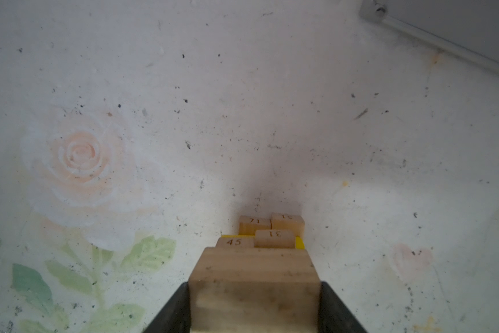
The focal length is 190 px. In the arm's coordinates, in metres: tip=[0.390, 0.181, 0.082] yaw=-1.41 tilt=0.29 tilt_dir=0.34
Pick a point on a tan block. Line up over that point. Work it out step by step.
Tan block: pixel (283, 220)
Where the gripper would land: (252, 293)
Error right in the picture ≈ 0.021 m
Error up in the picture ≈ 0.012 m
Picture right, in the arm's axes = (cos(yaw), sin(yaw)) = (cos(-1.41), sin(-1.41)) = (0.160, -0.987)
Picture up, in the arm's axes = (-sin(yaw), cos(yaw)) = (0.987, 0.160)
Move = error right × picture right + error up × picture up = 0.021 × (0.160, -0.987) + 0.012 × (0.987, 0.160) = (0.015, -0.019) m
Target = tip + move = (0.390, 0.181) + (0.015, -0.019) = (0.405, 0.162) m
Distance to move = √(0.015² + (-0.019)²) = 0.024 m
Lined up before the move (within 0.02 m)? 0.024 ≥ 0.02, so no
